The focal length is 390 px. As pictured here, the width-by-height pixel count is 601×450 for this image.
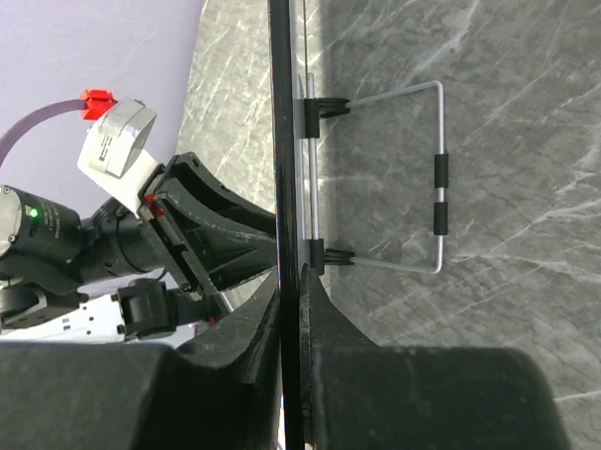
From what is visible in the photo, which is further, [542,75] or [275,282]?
[542,75]

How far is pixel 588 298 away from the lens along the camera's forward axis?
23.0cm

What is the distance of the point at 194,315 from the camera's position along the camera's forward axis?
0.633 meters

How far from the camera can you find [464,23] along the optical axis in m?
0.280

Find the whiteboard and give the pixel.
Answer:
(277, 110)

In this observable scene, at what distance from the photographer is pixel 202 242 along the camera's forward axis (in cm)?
29.9

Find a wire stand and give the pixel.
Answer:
(438, 169)

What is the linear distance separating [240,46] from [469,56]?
349 millimetres

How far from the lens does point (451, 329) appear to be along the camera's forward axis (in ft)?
1.005

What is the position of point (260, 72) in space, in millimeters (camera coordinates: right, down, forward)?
(-51, -195, 499)

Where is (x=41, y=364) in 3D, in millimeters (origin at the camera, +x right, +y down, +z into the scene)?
(-22, 12, 33)

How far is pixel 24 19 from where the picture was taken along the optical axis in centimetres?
54.4

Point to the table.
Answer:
[520,100]

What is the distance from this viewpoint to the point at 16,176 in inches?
26.08

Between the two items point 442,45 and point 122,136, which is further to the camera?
point 442,45

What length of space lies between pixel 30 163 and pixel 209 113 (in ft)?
1.057

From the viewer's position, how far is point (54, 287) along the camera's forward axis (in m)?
0.308

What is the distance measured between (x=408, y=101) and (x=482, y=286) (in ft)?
0.527

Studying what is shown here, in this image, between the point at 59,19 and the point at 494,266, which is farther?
the point at 59,19

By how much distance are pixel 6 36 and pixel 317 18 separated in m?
0.451
